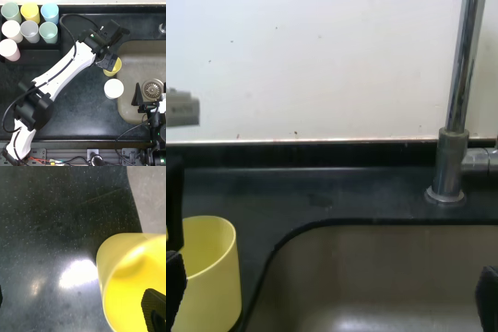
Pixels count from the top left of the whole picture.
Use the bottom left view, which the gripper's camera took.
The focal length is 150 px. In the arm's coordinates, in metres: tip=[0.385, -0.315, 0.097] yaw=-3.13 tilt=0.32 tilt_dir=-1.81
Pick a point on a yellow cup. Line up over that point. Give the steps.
Yellow cup: pixel (151, 276)
Spot straight below the gripper: (63, 270)
Gap right in the image ≈ 0.084 m
Gap up in the image ≈ 0.003 m
Image right, in the arm's axes = (cos(yaw), sin(yaw)) = (cos(-3.13), sin(-3.13)) = (-1.000, -0.012)
Image up, in the arm's axes = (-sin(yaw), cos(yaw)) = (0.012, -1.000)
Move = gap right · image right + gap up · image up = 0.084 · (-1.000, -0.012) + 0.003 · (0.012, -1.000) = (-0.084, -0.004) m
New position = tip + move = (0.385, -0.315) + (-0.084, -0.004) = (0.301, -0.319) m
Length of the move = √((-0.084)² + (-0.004)²) = 0.084 m
Already lined up (within 0.02 m)? 0.084 ≥ 0.02, so no
